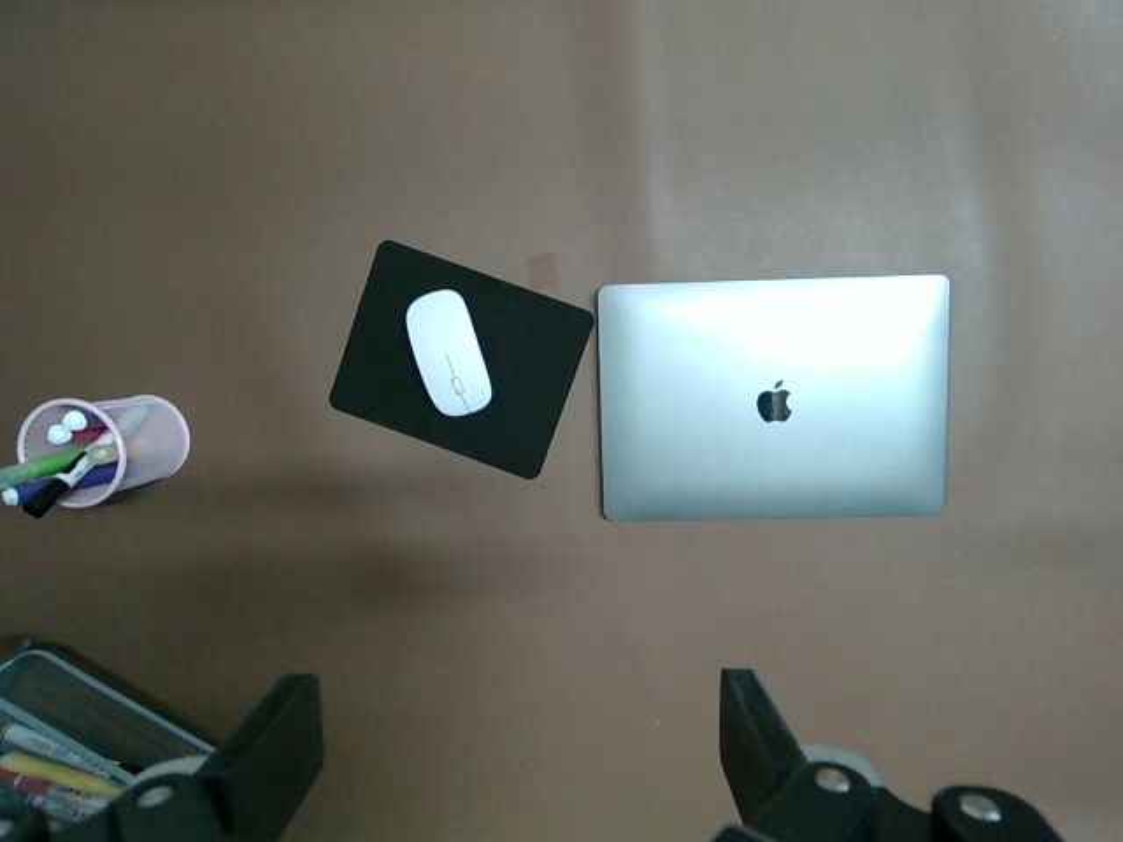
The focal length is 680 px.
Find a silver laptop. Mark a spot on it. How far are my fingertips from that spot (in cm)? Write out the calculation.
Where the fingertips would meet: pixel (524, 685), depth ≈ 16.4 cm
Silver laptop: pixel (762, 399), depth ≈ 59.9 cm
Forward = object depth − fingertip depth = 59.9 − 16.4 = 43.5 cm
Right of the fingertips ≈ 18.3 cm
Down from the fingertips ≈ -8.8 cm
Distance = √(forward² + right² + down²) = √(43.5² + 18.3² + (-8.8)²) = 48.0 cm
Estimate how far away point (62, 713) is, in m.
0.646
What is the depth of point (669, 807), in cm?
65.0
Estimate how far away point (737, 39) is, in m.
0.574
